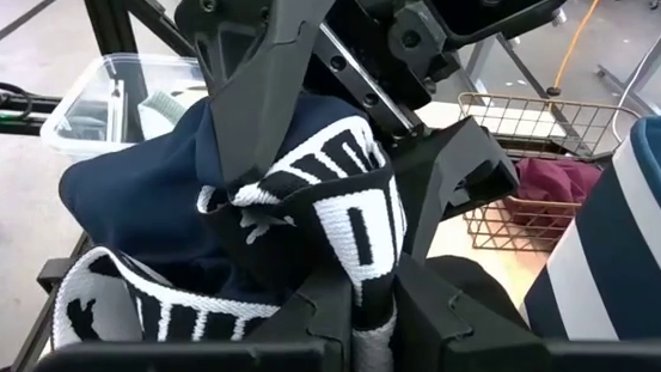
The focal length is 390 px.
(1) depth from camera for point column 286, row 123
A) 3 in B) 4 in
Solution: B
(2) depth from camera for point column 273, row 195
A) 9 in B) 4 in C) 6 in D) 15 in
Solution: B
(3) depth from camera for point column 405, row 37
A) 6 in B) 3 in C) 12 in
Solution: A
